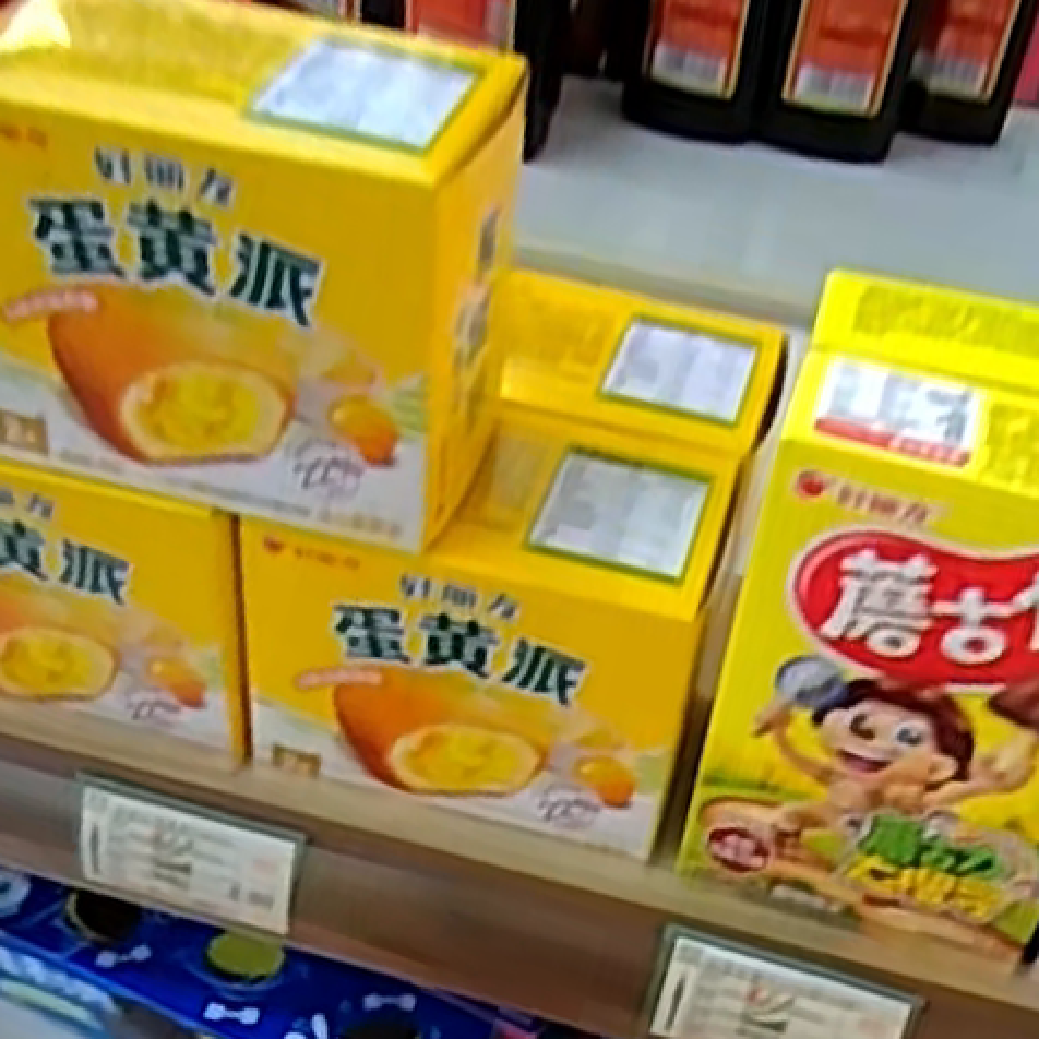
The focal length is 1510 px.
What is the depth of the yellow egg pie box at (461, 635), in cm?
37.9
